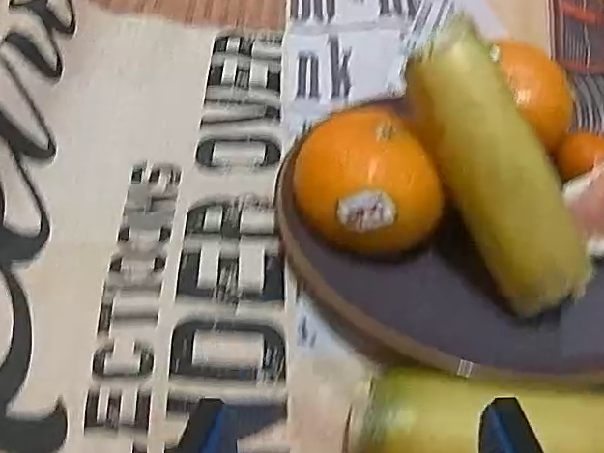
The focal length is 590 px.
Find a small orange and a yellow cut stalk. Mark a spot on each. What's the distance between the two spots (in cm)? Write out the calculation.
Small orange: at (367, 185), depth ≈ 21.5 cm
Yellow cut stalk: at (496, 168), depth ≈ 20.7 cm
Gap in the image plane ≈ 4.6 cm
Depth gap = 21.5 − 20.7 = 0.8 cm
Total distance = √(gap in the image plane² + depth gap²) = √(4.6² + 0.8²) = 4.7 cm
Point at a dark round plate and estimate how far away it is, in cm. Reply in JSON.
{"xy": [432, 307], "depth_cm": 22.8}
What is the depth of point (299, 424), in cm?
19.8
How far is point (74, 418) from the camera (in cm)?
18.2
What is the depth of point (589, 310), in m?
0.238
